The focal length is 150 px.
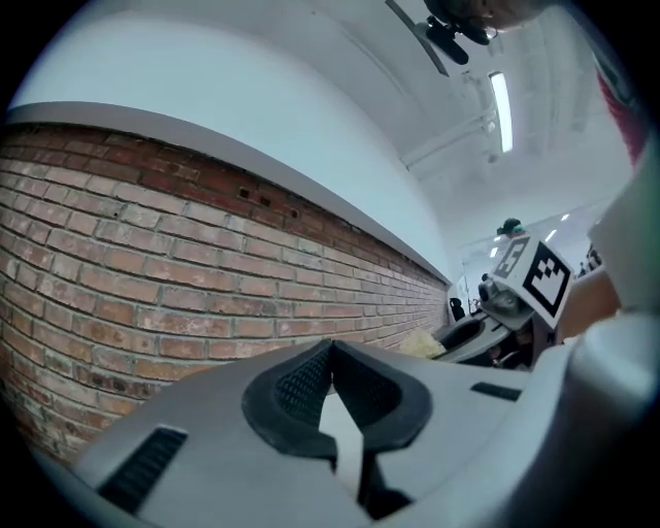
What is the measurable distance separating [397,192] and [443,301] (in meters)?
2.06

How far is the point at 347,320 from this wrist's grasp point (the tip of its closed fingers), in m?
0.57

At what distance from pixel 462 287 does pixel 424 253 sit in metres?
2.82

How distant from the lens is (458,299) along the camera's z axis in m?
2.13

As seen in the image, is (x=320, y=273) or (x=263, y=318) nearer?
(x=263, y=318)

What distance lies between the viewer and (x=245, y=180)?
469mm

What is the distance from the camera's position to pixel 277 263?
493 mm

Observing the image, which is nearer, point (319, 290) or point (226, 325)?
point (226, 325)

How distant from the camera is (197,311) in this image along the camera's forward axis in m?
0.31

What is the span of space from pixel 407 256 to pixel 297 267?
38.53 inches

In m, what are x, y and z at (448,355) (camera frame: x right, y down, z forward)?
(0.122, 0.095, 0.125)

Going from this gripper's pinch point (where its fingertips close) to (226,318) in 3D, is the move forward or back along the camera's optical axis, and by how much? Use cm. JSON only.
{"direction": "forward", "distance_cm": 24.1}

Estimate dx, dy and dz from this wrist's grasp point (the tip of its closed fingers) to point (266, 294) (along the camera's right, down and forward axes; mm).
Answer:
(-199, 38, 333)

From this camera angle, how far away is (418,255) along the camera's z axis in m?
1.14

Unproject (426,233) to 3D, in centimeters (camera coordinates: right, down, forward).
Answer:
(104.0, -32.8, 151.6)

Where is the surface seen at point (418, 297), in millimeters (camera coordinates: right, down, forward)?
(817, 314, 1323)

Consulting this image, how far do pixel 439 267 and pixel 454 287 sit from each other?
1352 mm

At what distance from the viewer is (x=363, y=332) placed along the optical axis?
27.49 inches

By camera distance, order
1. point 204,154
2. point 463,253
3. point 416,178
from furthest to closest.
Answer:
point 463,253
point 416,178
point 204,154

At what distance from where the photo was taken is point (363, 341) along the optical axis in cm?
68.1

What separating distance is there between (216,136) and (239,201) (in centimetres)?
20.9

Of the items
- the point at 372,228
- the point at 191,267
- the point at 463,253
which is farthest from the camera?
the point at 463,253

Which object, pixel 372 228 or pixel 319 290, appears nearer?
pixel 319 290

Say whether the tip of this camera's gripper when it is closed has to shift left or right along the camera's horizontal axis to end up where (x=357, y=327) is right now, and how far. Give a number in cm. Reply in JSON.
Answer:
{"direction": "right", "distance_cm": 11.5}

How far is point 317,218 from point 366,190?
1.035 ft

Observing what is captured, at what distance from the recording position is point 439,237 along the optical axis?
2.22 meters

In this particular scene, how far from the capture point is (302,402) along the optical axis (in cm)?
6.7
